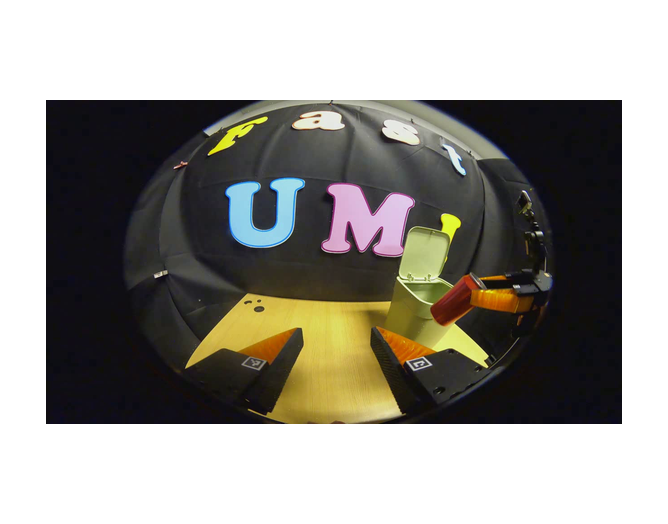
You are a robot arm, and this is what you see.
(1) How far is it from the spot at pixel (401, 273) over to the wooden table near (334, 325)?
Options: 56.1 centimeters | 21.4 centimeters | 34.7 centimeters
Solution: 34.7 centimeters
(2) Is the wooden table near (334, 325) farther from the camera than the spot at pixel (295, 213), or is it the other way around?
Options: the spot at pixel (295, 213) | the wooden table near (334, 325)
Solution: the wooden table near (334, 325)
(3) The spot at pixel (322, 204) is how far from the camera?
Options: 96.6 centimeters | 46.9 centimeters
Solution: 46.9 centimeters
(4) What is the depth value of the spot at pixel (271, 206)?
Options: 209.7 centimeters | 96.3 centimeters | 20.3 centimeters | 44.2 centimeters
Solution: 44.2 centimeters
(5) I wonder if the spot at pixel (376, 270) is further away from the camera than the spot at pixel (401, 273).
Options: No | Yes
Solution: Yes
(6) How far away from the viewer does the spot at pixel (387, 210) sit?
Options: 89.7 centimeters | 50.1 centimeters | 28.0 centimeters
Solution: 50.1 centimeters
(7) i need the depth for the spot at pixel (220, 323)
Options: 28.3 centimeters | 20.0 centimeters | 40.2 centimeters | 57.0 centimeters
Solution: 40.2 centimeters
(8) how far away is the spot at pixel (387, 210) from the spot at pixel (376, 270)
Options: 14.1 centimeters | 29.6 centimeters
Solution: 29.6 centimeters
